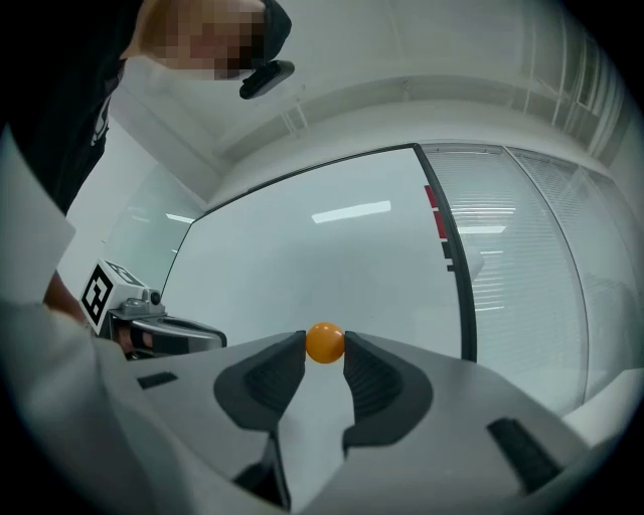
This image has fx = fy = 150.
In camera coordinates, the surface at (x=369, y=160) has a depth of 334 millimetres.
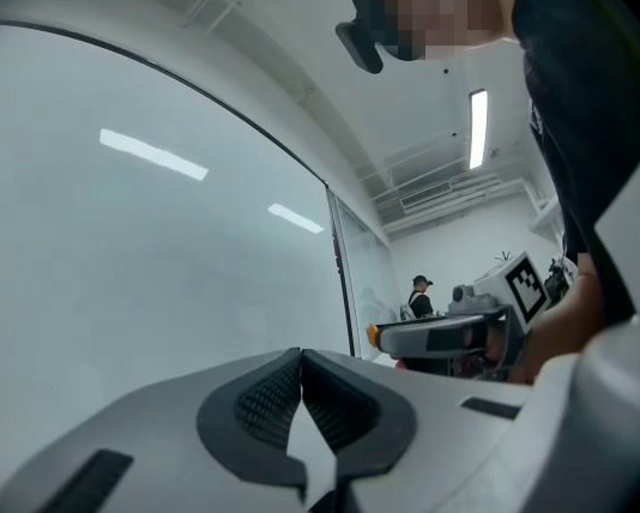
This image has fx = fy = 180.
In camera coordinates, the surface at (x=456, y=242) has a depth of 3068 millimetres.
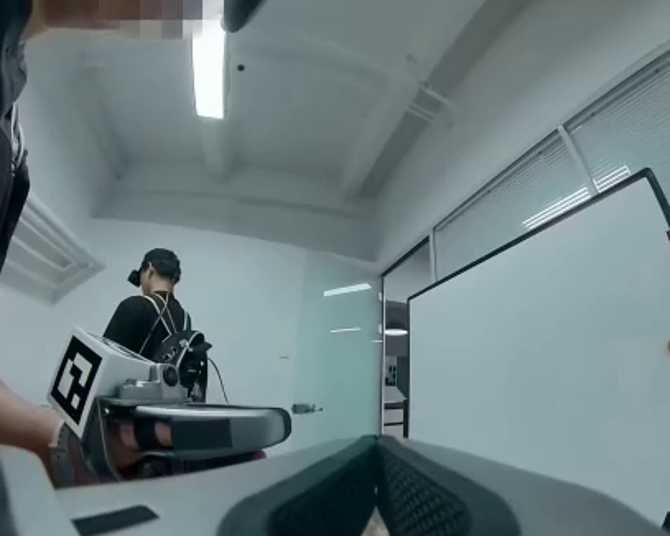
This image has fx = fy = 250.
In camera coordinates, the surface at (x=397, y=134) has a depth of 2335 millimetres.
